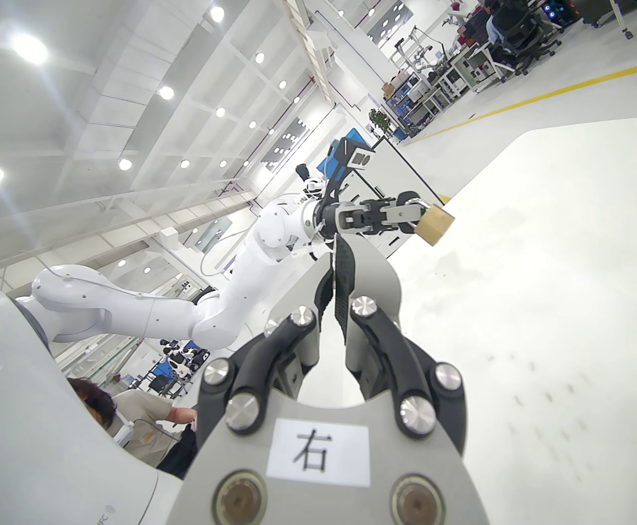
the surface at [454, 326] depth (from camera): 0.32m
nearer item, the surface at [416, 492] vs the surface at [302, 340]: the surface at [416, 492]
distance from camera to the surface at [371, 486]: 0.05m
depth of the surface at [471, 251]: 0.39m
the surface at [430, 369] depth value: 0.08m
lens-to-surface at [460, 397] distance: 0.07m
